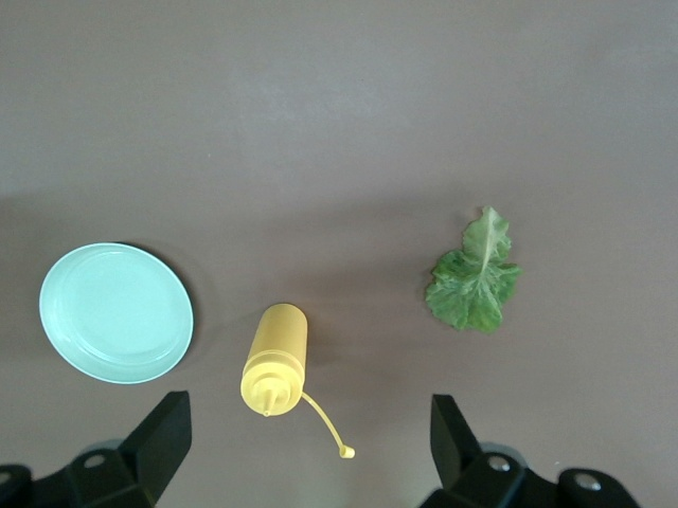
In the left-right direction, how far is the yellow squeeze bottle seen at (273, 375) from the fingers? Roughly 0.053 m to the left.
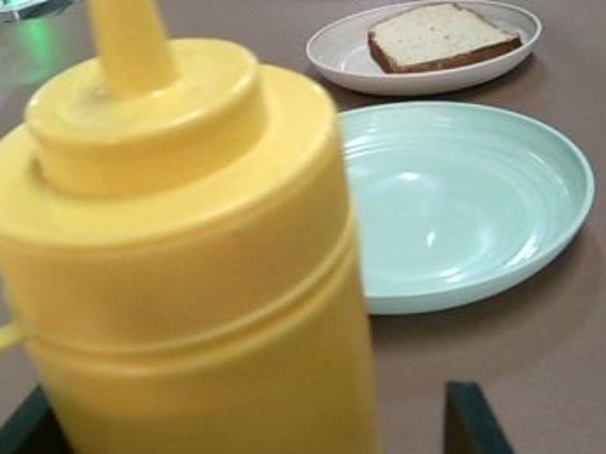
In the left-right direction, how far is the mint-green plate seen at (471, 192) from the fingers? Roughly 0.100 m to the right.
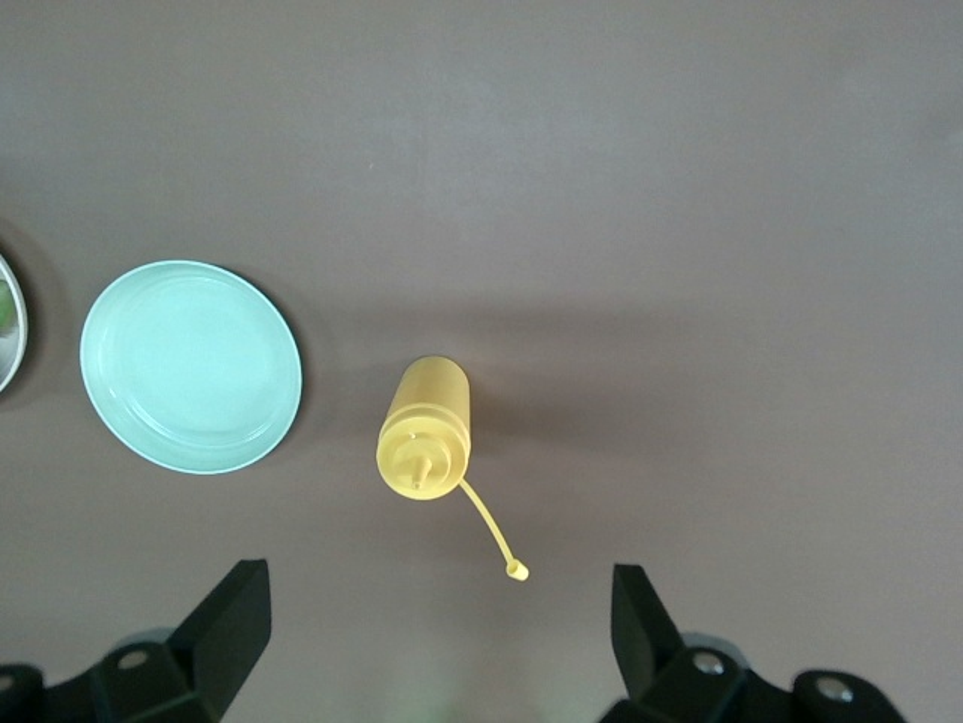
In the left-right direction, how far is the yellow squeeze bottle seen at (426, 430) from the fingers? Roughly 0.026 m to the left.
